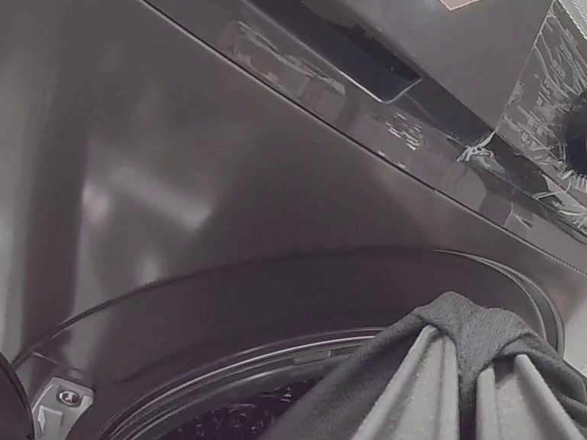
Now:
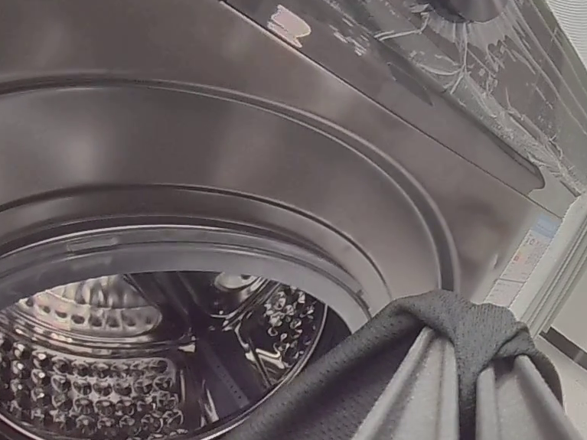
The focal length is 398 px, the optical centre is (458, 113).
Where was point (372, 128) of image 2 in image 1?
[519, 258]
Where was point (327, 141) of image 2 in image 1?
[486, 271]
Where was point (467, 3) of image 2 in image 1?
out of view
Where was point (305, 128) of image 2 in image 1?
[474, 264]
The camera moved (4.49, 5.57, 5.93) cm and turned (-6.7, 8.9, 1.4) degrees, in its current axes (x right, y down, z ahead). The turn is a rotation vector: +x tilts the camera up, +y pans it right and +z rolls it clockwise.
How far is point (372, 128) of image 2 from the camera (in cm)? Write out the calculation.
Same point in image 1: (519, 258)
Lens distortion: too large to triangulate
Estimated depth ≈ 19.7 cm
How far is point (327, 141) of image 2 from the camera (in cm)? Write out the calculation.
Same point in image 1: (486, 271)
Lens distortion: too large to triangulate
Estimated depth ≈ 18.6 cm
